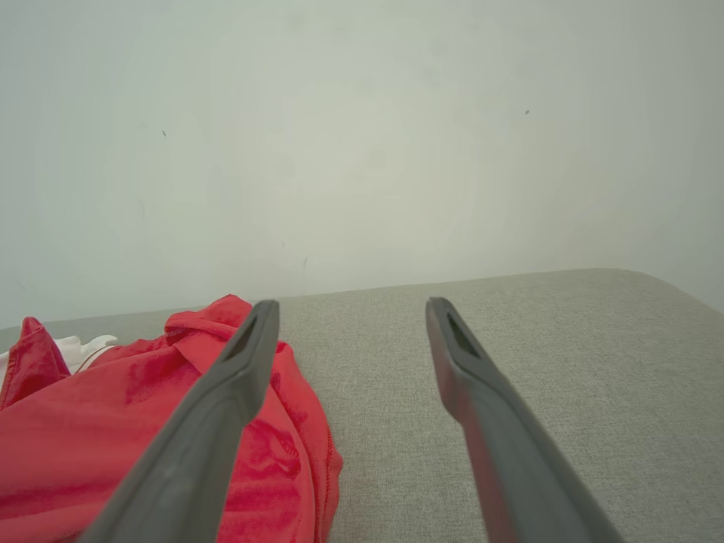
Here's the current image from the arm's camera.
Which sits further from the lens, the spot at x=530, y=258 or the garment seen at x=34, y=453?
The spot at x=530, y=258
From the camera, how far is the spot at x=447, y=515 in cm?
About 20.1cm
The spot at x=530, y=258 and the garment seen at x=34, y=453: distance in cm?
About 67.0cm
